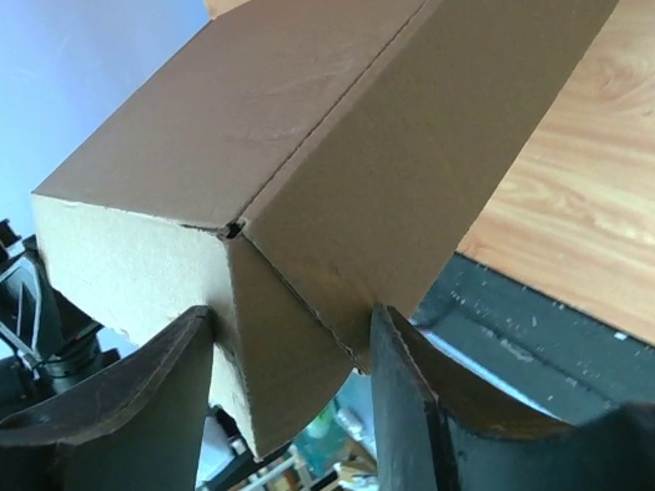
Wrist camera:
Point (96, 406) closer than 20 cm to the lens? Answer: Yep
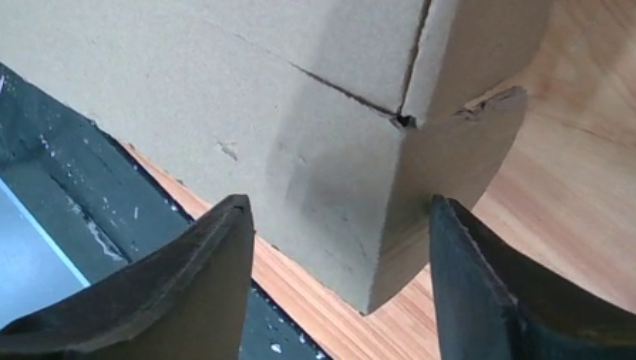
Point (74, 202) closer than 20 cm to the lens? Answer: Nope
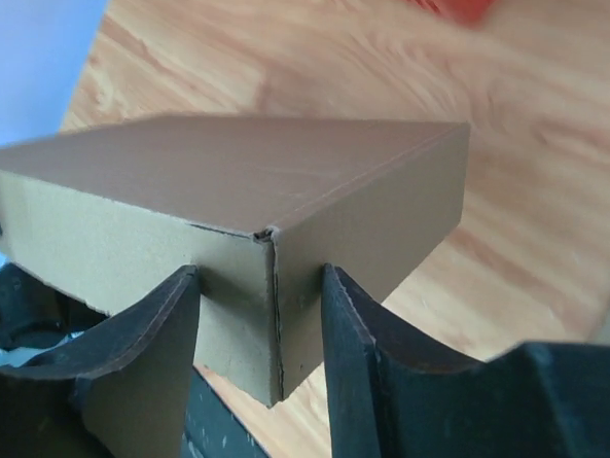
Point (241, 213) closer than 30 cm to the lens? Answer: Yep
